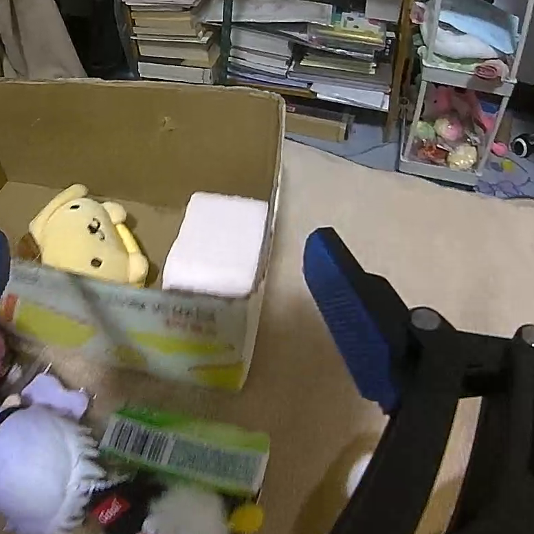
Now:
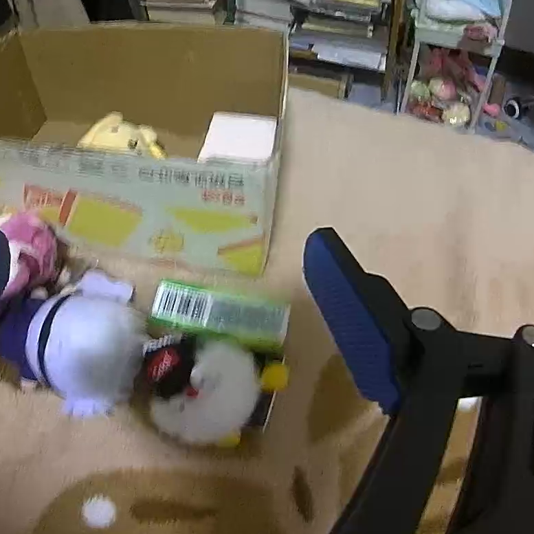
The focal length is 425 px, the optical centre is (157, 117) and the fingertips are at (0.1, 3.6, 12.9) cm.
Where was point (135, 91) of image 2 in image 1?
[104, 157]
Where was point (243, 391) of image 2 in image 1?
out of view
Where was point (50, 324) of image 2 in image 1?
out of view
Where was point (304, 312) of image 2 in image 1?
[286, 447]
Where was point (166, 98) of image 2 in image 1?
[140, 167]
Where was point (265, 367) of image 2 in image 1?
[235, 508]
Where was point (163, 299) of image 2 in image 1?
[116, 433]
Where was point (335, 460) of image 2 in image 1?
out of view
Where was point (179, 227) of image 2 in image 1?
[140, 346]
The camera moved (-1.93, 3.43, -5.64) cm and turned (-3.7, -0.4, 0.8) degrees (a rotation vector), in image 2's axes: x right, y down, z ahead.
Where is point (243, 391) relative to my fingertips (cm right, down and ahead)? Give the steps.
Same point in image 1: out of view, so can't triangulate
Depth by eye ≈ 17.4 cm
Right of the camera ≈ 4.2 cm
Down from the camera ≈ 13.5 cm
From the fingertips = (right, down, depth) − fingertips = (4.2, 13.5, 17.4) − (0.1, 3.6, 12.9) = (4.1, 9.9, 4.5) cm
If I closed now, would that point be between the fingertips? no
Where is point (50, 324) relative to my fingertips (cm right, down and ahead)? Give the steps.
Same point in image 1: out of view, so can't triangulate
Depth by eye ≈ 21.6 cm
Right of the camera ≈ -6.1 cm
Down from the camera ≈ 11.7 cm
From the fingertips = (right, down, depth) − fingertips = (-6.1, 11.7, 21.6) − (0.1, 3.6, 12.9) = (-6.2, 8.1, 8.7) cm
If I closed now, would that point be between the fingertips? no
